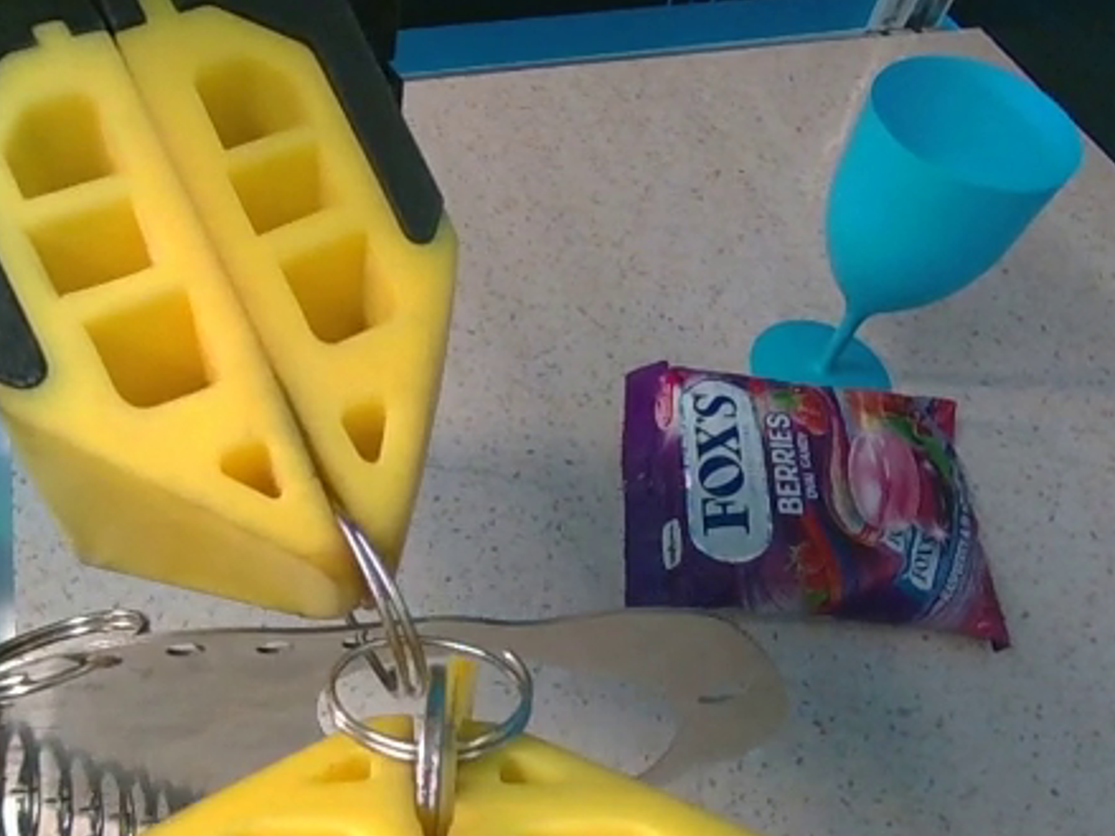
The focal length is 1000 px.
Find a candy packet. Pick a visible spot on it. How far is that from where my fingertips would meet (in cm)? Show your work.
Where the fingertips would meet: at (442, 776), depth: about 9.3 cm
Candy packet: at (798, 499), depth: about 43.9 cm
Ahead = object depth - fingertip depth = 43.9 - 9.3 = 34.6 cm
Right of the fingertips: about 16.3 cm
Down from the fingertips: about 0.6 cm
Total distance = sqrt(ahead^2 + right^2 + down^2) = sqrt(34.6^2 + 16.3^2 + 0.6^2) = 38.3 cm
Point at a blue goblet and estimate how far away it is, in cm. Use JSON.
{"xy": [941, 217], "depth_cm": 38.4}
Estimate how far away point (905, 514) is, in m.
0.441
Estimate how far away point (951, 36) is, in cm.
74.5
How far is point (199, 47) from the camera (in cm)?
10.6
